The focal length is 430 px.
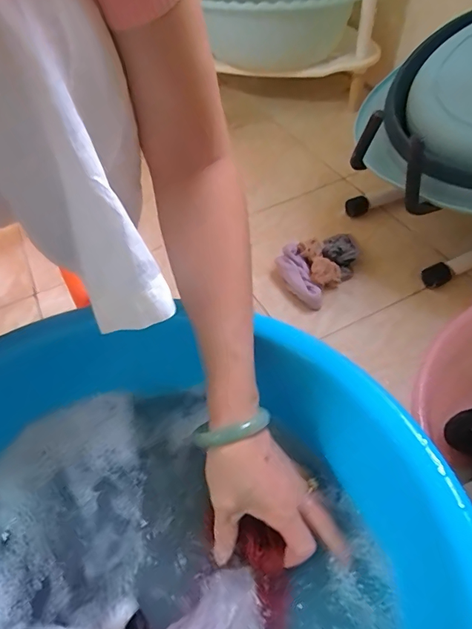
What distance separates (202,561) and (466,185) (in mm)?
501

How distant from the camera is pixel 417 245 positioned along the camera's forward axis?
68.3cm

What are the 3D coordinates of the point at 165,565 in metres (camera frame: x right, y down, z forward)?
(-0.060, 0.215, 0.369)

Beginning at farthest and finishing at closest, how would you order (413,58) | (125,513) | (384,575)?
(413,58), (125,513), (384,575)

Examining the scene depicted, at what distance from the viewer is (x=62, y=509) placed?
16.06 inches

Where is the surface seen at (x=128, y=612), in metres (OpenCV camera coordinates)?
(-0.087, 0.242, 0.350)

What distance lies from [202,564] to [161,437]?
0.126 m

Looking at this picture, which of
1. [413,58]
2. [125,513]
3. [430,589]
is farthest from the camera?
[413,58]

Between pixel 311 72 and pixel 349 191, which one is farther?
pixel 311 72

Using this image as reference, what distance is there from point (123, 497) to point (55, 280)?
0.420 meters

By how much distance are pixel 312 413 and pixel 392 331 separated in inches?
10.32

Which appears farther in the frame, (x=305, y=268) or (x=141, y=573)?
(x=305, y=268)

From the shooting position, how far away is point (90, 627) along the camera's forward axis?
34.1 centimetres

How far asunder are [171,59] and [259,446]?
283 mm

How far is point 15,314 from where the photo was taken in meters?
0.660

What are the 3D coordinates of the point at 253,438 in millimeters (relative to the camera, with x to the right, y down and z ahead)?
(14, 99, 344)

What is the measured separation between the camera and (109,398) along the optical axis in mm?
469

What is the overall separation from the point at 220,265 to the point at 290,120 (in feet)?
2.605

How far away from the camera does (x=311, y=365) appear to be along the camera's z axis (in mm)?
378

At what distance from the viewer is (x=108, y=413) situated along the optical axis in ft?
1.509

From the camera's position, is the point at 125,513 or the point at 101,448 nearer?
the point at 125,513

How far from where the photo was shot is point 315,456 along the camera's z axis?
41.5cm

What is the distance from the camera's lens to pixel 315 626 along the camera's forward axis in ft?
1.129
